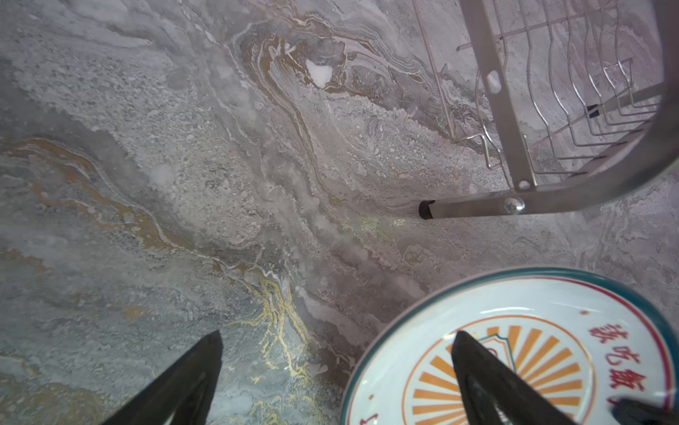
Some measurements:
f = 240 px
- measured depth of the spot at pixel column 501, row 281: 12.0 centimetres
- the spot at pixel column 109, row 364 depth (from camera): 13.0 centimetres
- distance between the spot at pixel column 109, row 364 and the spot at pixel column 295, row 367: 10.5 centimetres
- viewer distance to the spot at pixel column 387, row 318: 19.6 centimetres
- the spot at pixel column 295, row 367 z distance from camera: 16.7 centimetres
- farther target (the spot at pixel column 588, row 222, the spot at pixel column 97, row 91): the spot at pixel column 588, row 222
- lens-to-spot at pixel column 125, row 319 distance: 13.3 centimetres
